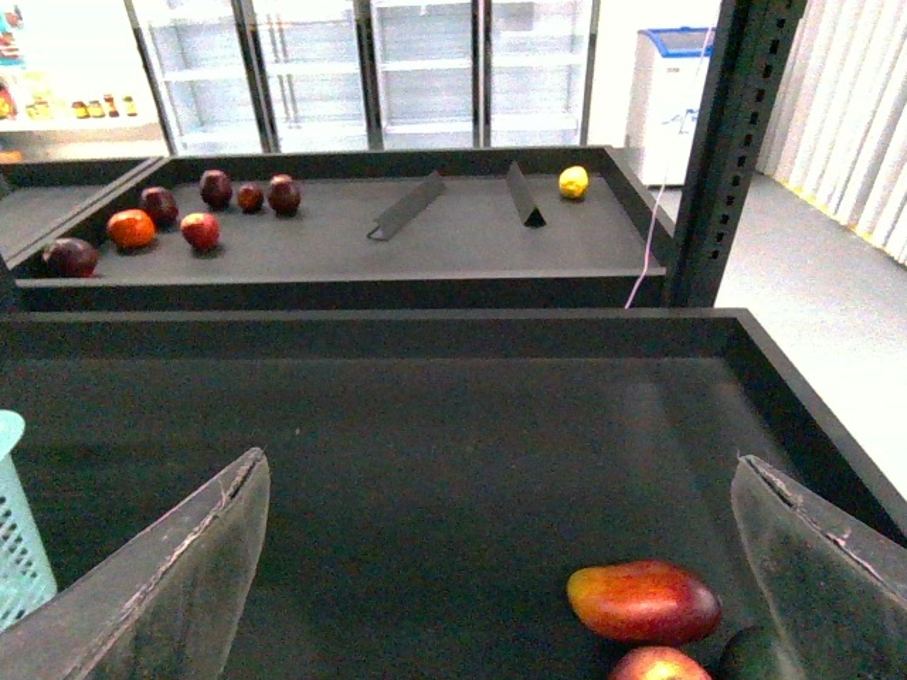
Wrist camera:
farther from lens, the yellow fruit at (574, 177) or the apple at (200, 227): The yellow fruit
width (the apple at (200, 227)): 0.072 meters
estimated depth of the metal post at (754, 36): 0.629 meters
